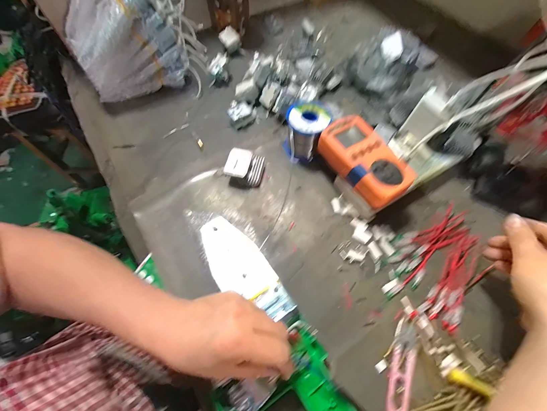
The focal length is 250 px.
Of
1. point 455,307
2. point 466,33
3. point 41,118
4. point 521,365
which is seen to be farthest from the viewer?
point 41,118

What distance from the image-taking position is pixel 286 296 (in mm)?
282

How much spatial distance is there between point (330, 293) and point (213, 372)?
16.1cm

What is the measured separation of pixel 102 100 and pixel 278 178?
0.339 metres

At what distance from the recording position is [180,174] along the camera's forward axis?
382mm

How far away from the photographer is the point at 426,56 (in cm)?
49.4

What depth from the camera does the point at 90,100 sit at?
45.6cm

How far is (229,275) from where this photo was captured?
0.296 meters

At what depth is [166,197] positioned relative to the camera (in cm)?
35.9

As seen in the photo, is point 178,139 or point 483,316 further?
point 178,139

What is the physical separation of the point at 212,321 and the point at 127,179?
0.296 m

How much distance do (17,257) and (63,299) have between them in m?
0.059

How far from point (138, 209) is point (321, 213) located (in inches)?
10.34

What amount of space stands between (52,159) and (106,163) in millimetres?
919

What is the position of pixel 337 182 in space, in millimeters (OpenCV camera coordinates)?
(93, -33, 364)

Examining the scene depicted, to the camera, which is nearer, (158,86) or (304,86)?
(304,86)

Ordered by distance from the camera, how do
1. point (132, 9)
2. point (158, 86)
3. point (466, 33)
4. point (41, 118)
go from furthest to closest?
point (41, 118) → point (466, 33) → point (158, 86) → point (132, 9)

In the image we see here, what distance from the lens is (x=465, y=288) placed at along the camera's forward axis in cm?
31.4

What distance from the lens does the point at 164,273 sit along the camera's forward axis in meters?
0.325

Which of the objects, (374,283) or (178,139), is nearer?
(374,283)

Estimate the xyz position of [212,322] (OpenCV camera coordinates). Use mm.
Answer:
(-51, 98, 208)

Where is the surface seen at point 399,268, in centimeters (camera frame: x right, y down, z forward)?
(16.4, 8.2, 32.4)

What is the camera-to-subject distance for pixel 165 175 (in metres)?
0.382
